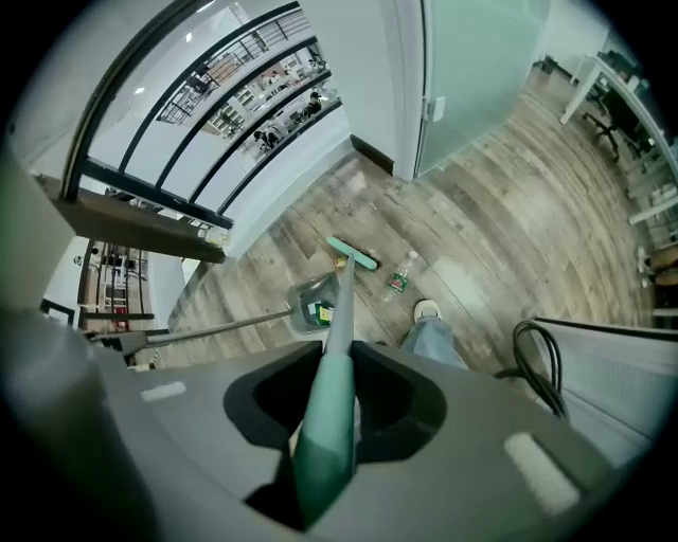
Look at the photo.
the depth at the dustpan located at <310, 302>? It's about 77.1 cm away.
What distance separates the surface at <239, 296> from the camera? Roughly 93.2 cm.
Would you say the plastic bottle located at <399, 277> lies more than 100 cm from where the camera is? no
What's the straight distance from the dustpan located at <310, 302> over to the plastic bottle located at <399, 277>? About 43.2 cm.
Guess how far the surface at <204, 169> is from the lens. I'd estimate 56.0 cm.
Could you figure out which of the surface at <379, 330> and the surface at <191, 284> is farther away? The farther one is the surface at <191, 284>.
